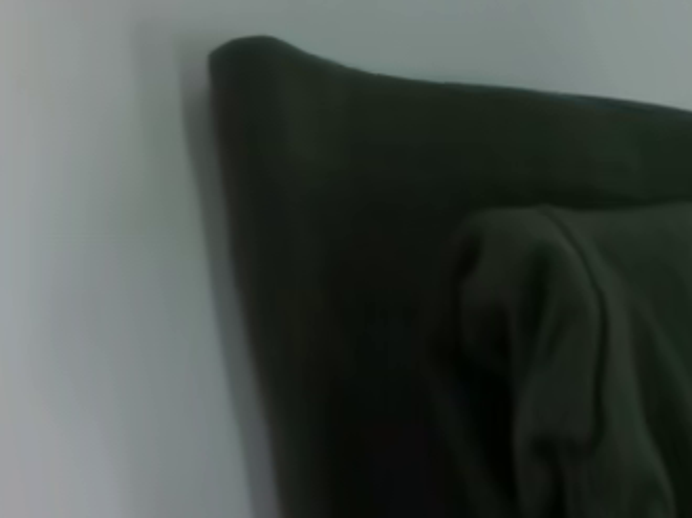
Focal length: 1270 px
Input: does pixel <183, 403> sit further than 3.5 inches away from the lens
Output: yes
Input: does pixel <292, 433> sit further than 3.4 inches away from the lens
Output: yes
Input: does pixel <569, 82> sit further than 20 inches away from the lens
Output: no
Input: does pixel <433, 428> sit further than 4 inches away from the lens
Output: yes
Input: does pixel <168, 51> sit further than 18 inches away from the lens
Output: no
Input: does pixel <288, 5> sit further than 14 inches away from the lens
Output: no
